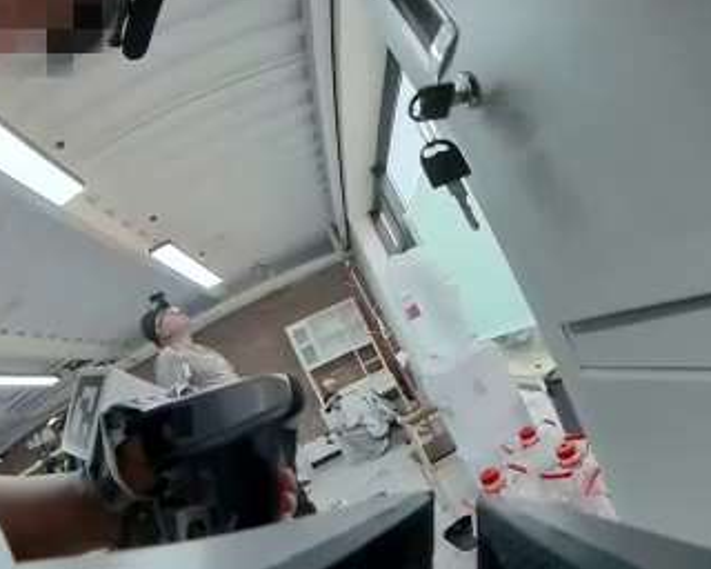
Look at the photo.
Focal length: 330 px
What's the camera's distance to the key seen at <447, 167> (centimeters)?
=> 16.0
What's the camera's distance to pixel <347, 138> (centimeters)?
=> 265.0
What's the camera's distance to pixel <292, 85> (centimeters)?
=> 228.6
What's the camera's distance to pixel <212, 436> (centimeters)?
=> 17.5
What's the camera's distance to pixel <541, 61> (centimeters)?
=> 11.1
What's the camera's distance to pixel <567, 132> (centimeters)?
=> 11.2
